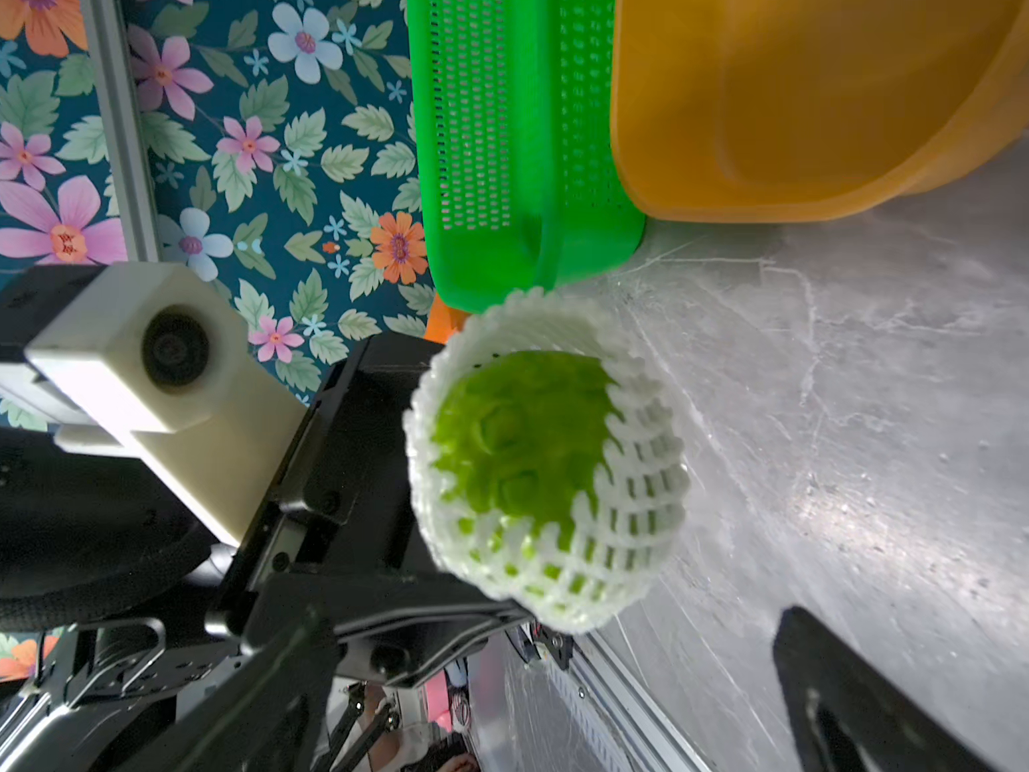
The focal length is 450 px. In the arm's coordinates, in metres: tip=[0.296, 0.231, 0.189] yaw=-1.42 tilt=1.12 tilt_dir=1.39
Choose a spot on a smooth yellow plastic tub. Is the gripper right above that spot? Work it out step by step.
Smooth yellow plastic tub: at (798, 104)
Spot straight below the gripper: (614, 606)
Offset right in the picture ~ -0.072 m (measured parallel to the ground, though from here the point appears right of the landing spot)
Offset up in the picture ~ 0.151 m
Picture right, in the arm's axes = (cos(yaw), sin(yaw)) = (cos(-1.42), sin(-1.42)) = (0.150, -0.989)
Picture up, in the arm's axes = (-sin(yaw), cos(yaw)) = (0.989, 0.150)
Move = offset right * picture right + offset up * picture up = -0.072 * (0.150, -0.989) + 0.151 * (0.989, 0.150) = (0.139, 0.094) m
Target = tip + move = (0.296, 0.231) + (0.139, 0.094) = (0.435, 0.325) m
Length of the move = sqrt(0.139**2 + 0.094**2) = 0.168 m
Lined up (within 0.02 m)? 0.168 >= 0.02, so no
